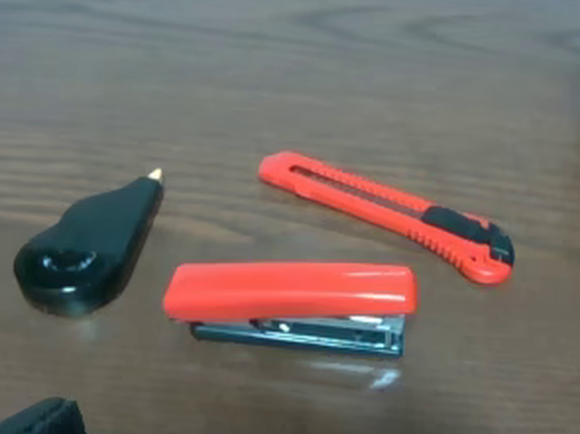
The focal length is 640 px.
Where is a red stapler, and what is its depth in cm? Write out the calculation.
Location: (284, 303)
Opposite edges: (168, 290), (409, 313)
Span in pixels = sqrt((409 - 168)^2 + (313 - 290)^2) = 242 px
Actual span ≈ 9.9 cm
Distance = focal length * actual span / span in pixels = 640 * 9.9 / 242 = 26.2 cm
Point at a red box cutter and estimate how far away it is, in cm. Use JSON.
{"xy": [463, 238], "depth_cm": 31.9}
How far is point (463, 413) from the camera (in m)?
0.261
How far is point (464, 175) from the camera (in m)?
0.376
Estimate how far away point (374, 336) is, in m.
0.271
